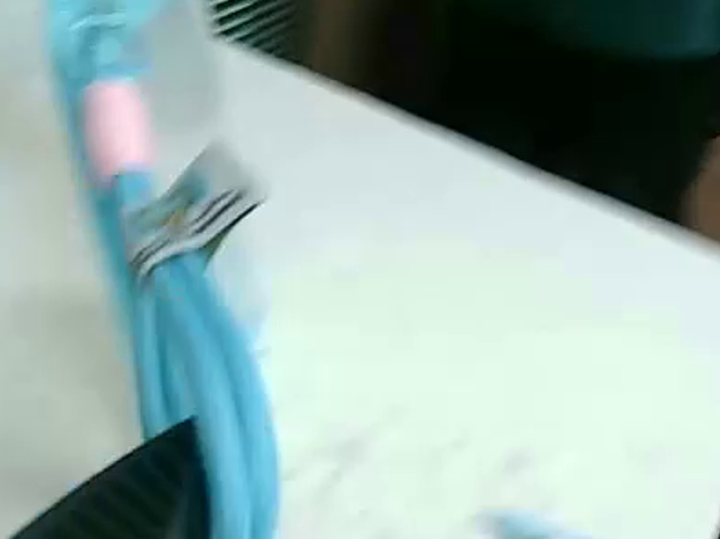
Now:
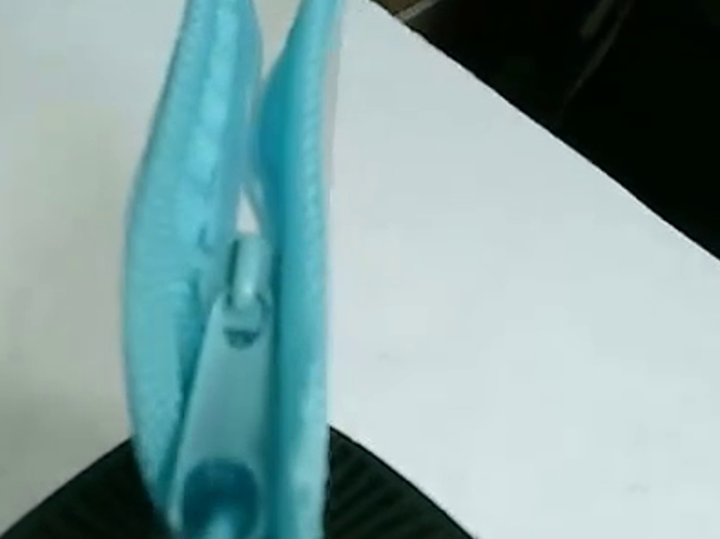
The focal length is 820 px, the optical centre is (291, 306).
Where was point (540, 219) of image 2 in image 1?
[430, 153]
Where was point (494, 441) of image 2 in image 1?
[419, 293]
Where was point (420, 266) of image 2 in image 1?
[345, 195]
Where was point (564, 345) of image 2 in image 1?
[461, 228]
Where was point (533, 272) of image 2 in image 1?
[430, 187]
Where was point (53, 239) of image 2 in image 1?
[73, 216]
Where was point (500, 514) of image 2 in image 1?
[431, 336]
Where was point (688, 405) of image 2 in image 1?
[561, 252]
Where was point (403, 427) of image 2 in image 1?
[350, 293]
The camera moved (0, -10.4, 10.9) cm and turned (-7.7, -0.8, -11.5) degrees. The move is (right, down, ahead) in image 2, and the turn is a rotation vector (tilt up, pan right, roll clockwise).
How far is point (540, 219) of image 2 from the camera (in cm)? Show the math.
Match in image 1: (430, 153)
Lens distortion: small
Corrected for the turn = (430, 153) rotated by (7.7, 0.8, 11.5) degrees = (487, 69)
Parallax in y = 69 - 219 = -150 px
Pixels from centre = 69 - 306 = -237 px
Depth = (focal length · move down - pixels from centre · move ahead) / parallax = (820 · (-10.4) - (-237) · 10.9) / (-150) = (-8528 - (-2583.3)) / (-150) = -5944.7 / (-150) = 39.6 cm
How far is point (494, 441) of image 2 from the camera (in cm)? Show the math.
Match in image 1: (419, 293)
Lens distortion: small
Corrected for the turn = (419, 293) rotated by (7.7, 0.8, 11.5) degrees = (443, 210)
Parallax in y = 210 - 441 = -231 px
Pixels from centre = 210 - 306 = -96 px
Depth = (focal length · move down - pixels from centre · move ahead) / parallax = (820 · (-10.4) - (-96) · 10.9) / (-231) = (-8528 - (-1046.4)) / (-231) = -7481.6 / (-231) = 32.4 cm
